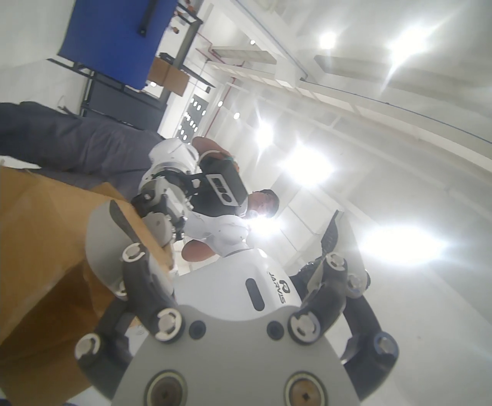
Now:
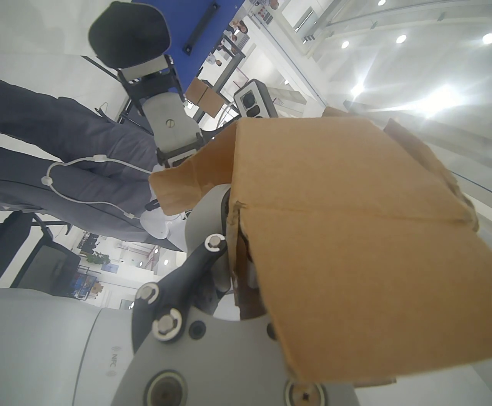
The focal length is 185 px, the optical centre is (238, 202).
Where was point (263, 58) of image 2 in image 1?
[223, 18]
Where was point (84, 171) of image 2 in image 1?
[64, 172]
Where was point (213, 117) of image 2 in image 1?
[181, 95]
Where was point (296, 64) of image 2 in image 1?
[259, 20]
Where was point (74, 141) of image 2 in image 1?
[47, 145]
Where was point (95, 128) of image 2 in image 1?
[64, 128]
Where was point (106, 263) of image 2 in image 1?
hidden
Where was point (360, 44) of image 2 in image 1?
out of view
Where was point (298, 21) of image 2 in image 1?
out of view
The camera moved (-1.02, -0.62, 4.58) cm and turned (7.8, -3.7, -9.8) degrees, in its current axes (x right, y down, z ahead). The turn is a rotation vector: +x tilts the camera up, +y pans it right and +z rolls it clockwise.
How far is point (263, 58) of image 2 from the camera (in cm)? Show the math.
Same point in image 1: (223, 18)
Lens distortion: too large to triangulate
Depth: about 522.8 cm
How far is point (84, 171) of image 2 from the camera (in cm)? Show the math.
Same point in image 1: (64, 172)
Lens distortion: too large to triangulate
Depth: about 64.9 cm
